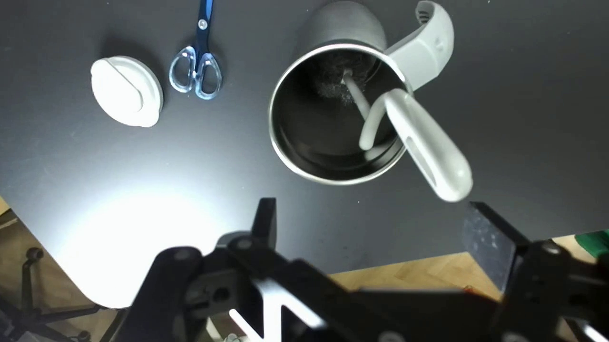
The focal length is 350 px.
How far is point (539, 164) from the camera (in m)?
0.457
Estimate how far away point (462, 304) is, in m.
0.091
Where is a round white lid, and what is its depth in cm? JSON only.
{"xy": [127, 91], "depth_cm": 43.6}
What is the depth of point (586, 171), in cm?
45.8
